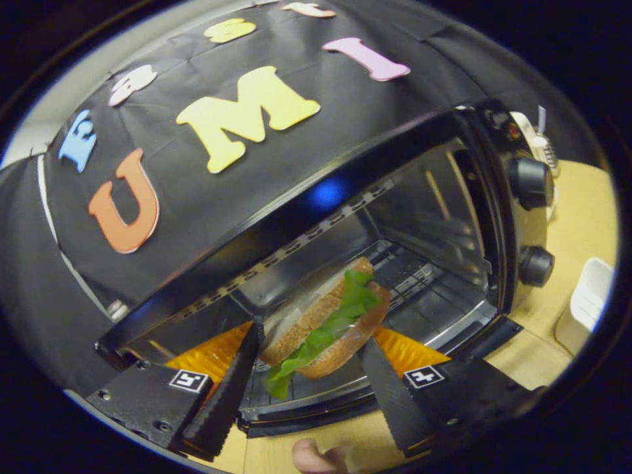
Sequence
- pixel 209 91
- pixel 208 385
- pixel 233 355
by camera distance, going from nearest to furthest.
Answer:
1. pixel 208 385
2. pixel 233 355
3. pixel 209 91

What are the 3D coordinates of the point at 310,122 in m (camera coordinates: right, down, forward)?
(-0.007, -0.344, 0.485)

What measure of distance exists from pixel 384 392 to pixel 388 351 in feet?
0.088

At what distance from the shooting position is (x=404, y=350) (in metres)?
0.083

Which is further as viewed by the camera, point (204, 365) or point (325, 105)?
point (325, 105)

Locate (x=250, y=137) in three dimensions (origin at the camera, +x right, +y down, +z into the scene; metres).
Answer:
(-0.167, -0.300, 0.486)

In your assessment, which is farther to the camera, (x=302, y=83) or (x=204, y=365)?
(x=302, y=83)

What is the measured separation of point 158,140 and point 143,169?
113mm

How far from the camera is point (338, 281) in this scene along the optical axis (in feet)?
0.359

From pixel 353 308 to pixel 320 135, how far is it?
519mm

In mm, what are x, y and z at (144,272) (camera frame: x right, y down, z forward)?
(-548, 130, 508)

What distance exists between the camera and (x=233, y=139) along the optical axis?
48.3cm

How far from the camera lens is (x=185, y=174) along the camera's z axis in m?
0.486

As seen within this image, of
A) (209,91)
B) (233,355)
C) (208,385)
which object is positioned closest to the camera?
(208,385)

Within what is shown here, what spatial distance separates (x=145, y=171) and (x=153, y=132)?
14.9 cm

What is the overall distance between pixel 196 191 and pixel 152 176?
0.571ft

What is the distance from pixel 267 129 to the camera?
1.587 feet

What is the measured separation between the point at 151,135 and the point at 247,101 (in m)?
0.326

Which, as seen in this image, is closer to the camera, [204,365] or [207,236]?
[204,365]

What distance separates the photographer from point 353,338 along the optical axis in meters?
0.097

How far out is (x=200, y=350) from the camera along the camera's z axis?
80mm

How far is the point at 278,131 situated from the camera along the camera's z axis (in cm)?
48.7

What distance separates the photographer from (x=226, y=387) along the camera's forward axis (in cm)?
5.7
